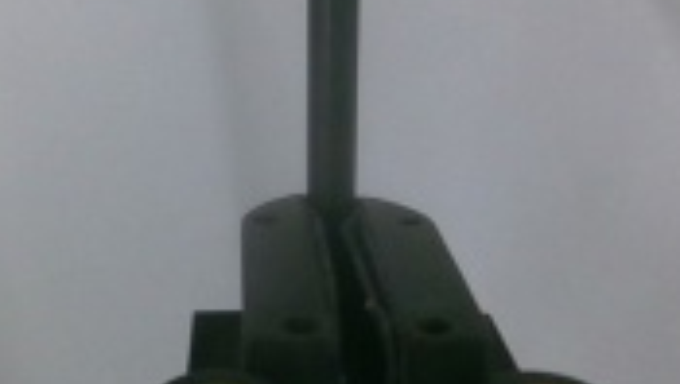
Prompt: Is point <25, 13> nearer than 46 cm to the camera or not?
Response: Yes

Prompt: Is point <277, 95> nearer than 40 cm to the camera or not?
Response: Yes

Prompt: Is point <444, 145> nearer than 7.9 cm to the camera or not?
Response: No

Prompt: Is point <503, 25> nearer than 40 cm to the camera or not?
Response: Yes

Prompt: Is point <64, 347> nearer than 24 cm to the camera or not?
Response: Yes

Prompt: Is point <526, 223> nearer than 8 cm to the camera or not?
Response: No

